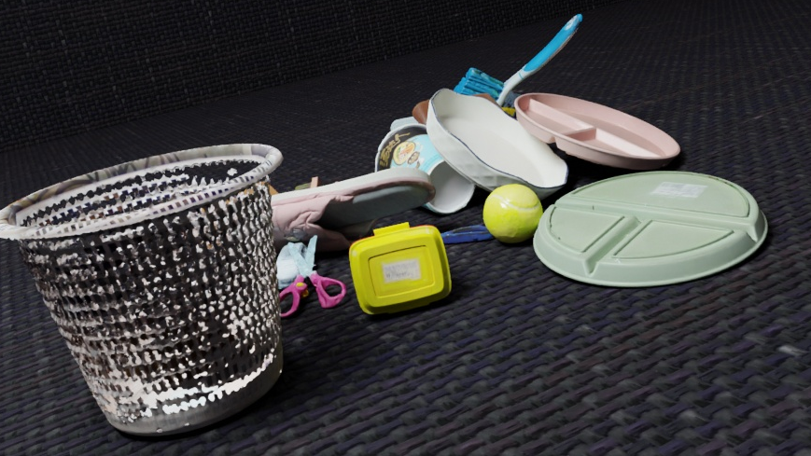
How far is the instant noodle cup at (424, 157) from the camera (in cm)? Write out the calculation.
Edges: (384, 135), (470, 200)
Physical size ≈ 14.2 cm
Apparent size = sqrt((470 - 384)^2 + (200 - 135)^2) = 108 px
Focal length ≈ 860 px
Depth = focal length * physical size / apparent size = 860 * 14.2 / 108 = 113.1 cm
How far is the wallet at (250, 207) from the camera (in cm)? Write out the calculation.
Edges: (202, 207), (286, 241)
Physical size ≈ 12.6 cm
Apparent size = sqrt((286 - 202)^2 + (241 - 207)^2) = 91 px
Depth = focal length * physical size / apparent size = 860 * 12.6 / 91 = 119.1 cm
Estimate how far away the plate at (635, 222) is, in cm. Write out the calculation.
Edges: (532, 239), (768, 225)
Physical size ≈ 23.8 cm
Apparent size = sqrt((768 - 532)^2 + (239 - 225)^2) = 236 px
Depth = focal length * physical size / apparent size = 860 * 23.8 / 236 = 86.7 cm
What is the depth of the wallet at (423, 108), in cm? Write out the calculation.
Edges: (414, 118), (489, 94)
Physical size ≈ 11.5 cm
Apparent size = sqrt((489 - 414)^2 + (118 - 94)^2) = 79 px
Depth = focal length * physical size / apparent size = 860 * 11.5 / 79 = 125.2 cm
